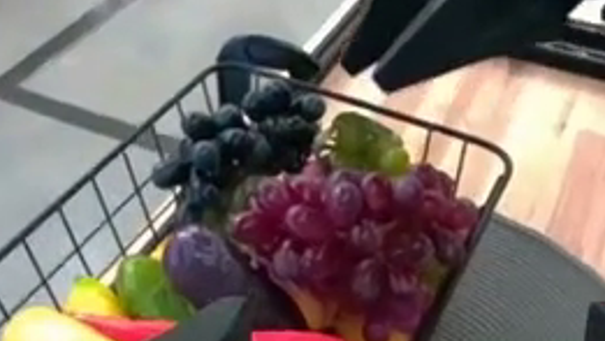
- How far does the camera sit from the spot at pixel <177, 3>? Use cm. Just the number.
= 254
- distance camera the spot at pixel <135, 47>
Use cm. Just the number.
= 235
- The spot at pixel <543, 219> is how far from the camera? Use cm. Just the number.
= 58
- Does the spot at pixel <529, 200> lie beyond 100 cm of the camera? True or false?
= false
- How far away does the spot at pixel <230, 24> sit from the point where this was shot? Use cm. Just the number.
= 244
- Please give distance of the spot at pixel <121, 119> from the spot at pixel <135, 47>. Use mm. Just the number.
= 361
